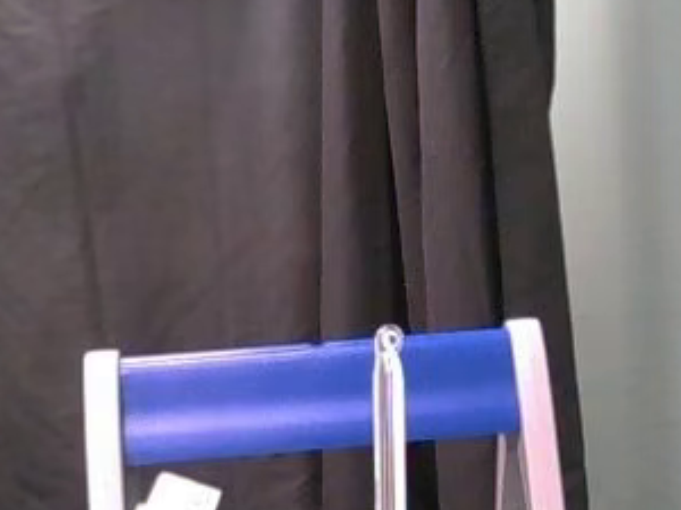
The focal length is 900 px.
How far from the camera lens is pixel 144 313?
1.263 m

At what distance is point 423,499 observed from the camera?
1069 millimetres

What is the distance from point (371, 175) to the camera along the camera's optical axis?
1092 millimetres

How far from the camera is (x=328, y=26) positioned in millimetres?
1102

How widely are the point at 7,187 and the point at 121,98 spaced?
212 mm

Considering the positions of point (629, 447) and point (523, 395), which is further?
point (629, 447)

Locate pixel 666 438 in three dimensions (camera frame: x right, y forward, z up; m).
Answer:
(0.435, 1.174, -0.246)

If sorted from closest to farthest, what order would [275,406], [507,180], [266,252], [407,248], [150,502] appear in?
[150,502] → [275,406] → [507,180] → [407,248] → [266,252]

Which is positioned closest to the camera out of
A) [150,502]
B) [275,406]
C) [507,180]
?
[150,502]

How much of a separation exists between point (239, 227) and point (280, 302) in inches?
4.89

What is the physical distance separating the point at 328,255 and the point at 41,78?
50.7cm

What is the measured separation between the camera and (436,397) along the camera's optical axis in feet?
1.890

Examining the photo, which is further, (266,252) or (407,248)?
(266,252)

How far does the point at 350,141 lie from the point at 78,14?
46.1 centimetres

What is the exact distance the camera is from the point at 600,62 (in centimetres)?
128.5

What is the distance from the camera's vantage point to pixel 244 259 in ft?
4.019

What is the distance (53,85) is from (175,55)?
0.183 meters

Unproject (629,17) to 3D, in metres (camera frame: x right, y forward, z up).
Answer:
(0.380, 1.203, 0.311)

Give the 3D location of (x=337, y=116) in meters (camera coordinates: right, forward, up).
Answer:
(-0.004, 1.090, 0.164)

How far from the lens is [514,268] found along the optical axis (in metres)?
0.930

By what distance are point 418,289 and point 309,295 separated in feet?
0.586

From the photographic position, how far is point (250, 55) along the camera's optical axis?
4.028 ft

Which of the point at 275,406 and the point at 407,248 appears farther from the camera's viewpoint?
the point at 407,248
